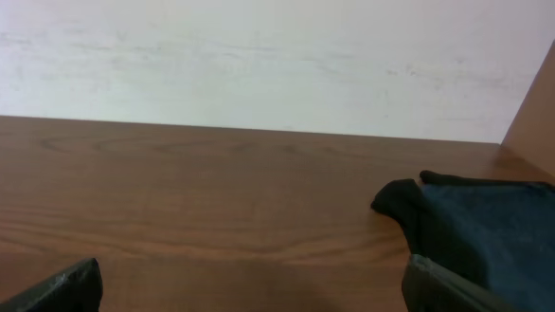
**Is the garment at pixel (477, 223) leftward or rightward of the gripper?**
Hmm, right.

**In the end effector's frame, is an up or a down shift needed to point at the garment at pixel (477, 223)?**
Shift down.

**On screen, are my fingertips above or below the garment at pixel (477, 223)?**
In the photo, the fingertips are below the garment at pixel (477, 223).

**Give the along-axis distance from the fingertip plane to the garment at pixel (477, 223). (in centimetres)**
The garment at pixel (477, 223) is 20.6 cm ahead.

